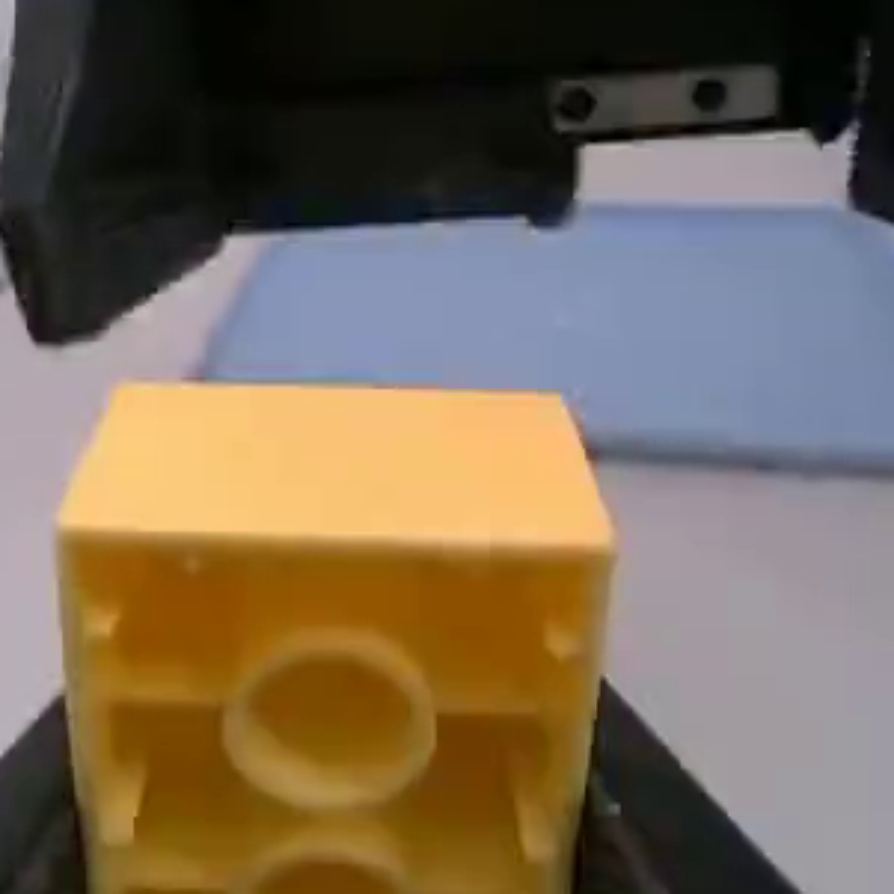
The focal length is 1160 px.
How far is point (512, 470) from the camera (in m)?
0.08
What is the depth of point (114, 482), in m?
0.08
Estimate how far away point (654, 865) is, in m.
0.06
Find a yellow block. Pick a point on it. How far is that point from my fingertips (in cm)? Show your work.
Where the fingertips would meet: at (331, 726), depth ~ 9.5 cm
Yellow block: at (337, 592), depth ~ 7.3 cm
Ahead = object depth - fingertip depth = 7.3 - 9.5 = -2.2 cm
Right of the fingertips ~ 0.0 cm
Down from the fingertips ~ -1.6 cm
Straight-line distance = sqrt(ahead**2 + right**2 + down**2) = sqrt((-2.2)**2 + 0.0**2 + (-1.6)**2) = 2.7 cm
